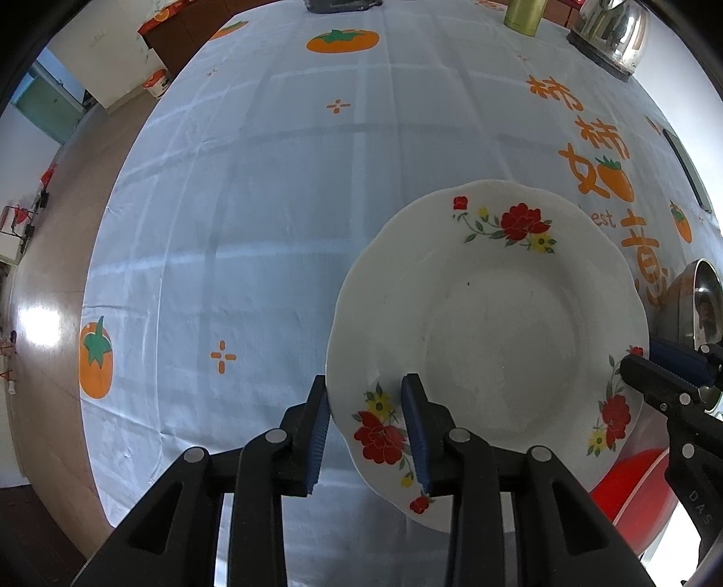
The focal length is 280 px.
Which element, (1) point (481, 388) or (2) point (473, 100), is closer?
(1) point (481, 388)

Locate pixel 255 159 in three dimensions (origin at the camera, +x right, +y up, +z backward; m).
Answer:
(-0.088, 0.122, -0.187)

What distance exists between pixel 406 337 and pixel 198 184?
0.210m

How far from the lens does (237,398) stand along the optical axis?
157 millimetres

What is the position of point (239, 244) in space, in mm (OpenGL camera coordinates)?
(-86, 46, -174)

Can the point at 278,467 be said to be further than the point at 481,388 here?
No

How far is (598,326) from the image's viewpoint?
116 millimetres

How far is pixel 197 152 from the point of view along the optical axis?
197mm

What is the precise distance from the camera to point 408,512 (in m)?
0.095

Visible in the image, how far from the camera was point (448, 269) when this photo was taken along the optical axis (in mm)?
133

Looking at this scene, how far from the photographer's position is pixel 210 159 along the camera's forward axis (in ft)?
0.633

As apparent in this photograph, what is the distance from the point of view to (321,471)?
0.146 meters

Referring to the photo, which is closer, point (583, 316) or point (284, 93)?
point (583, 316)

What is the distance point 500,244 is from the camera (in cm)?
13.0

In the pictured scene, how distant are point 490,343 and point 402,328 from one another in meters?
0.051

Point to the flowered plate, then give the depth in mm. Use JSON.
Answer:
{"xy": [493, 325], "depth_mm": 136}

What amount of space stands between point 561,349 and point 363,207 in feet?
0.496

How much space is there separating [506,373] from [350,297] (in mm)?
92
